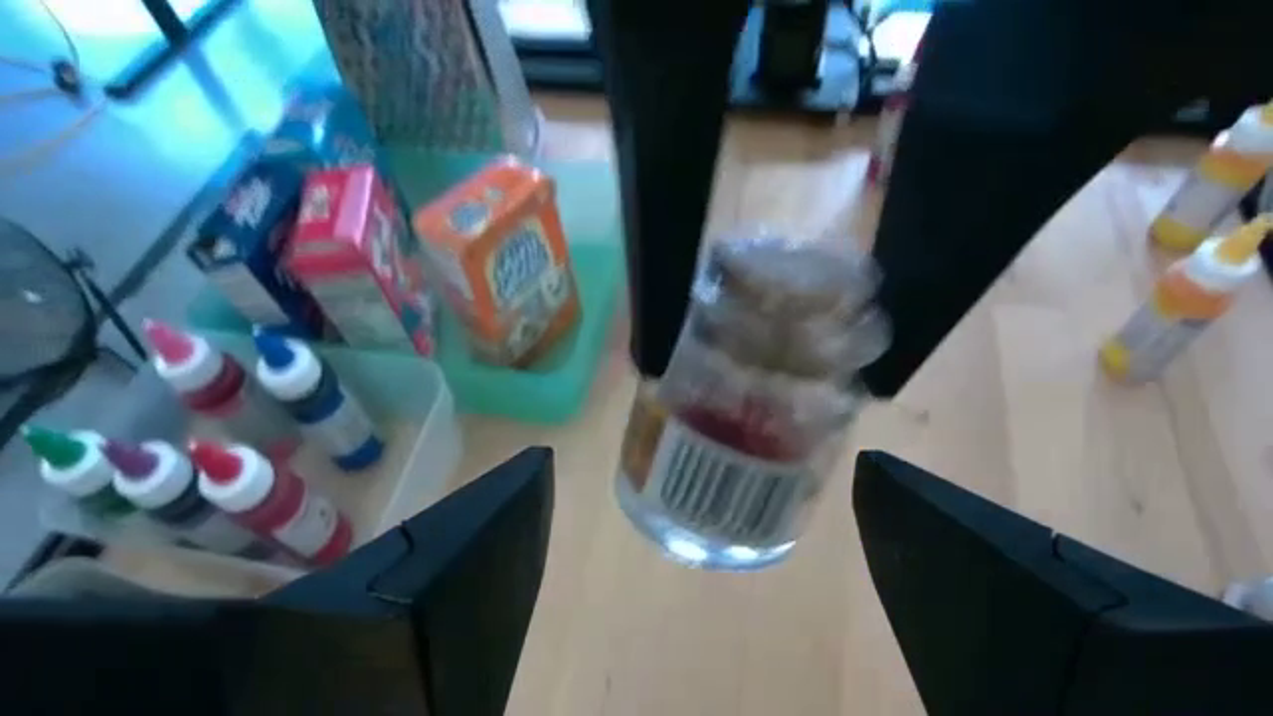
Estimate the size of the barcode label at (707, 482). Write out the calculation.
True size ≈ 2.8 cm
Opposite edges: (652, 463), (797, 513)
Size in the image = √((797 − 652)² + (513 − 463)²) = 153 px
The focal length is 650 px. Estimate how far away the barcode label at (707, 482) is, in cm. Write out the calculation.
Depth = focal length × true size ÷ size in the image = 650 × 2.8 ÷ 153 = 11.9 cm
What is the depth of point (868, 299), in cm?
11.2
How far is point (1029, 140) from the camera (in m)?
0.096
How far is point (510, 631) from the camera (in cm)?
8.4
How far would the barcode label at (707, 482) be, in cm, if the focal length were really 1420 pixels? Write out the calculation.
Depth = focal length × true size ÷ size in the image = 1420 × 2.8 ÷ 153 = 26.0 cm
